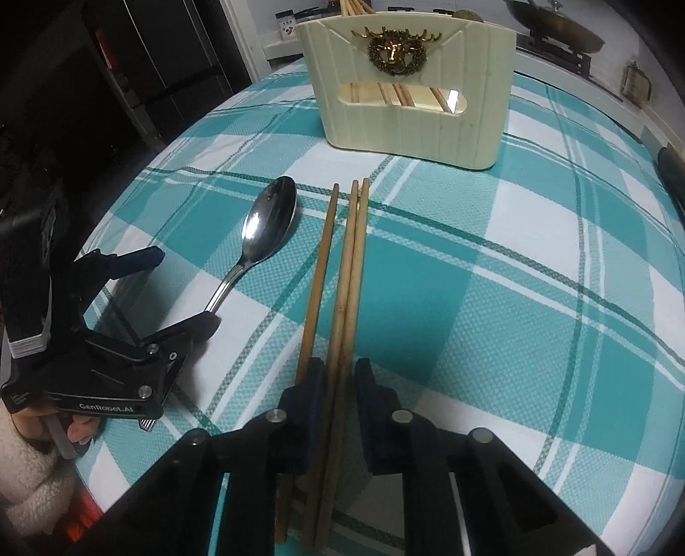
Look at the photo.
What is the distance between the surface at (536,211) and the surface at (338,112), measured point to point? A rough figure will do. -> Roughly 174mm
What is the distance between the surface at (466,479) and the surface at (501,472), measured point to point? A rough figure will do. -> Roughly 11mm
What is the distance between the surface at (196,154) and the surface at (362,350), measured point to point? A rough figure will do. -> Roughly 334mm
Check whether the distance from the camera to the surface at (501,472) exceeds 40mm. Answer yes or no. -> Yes
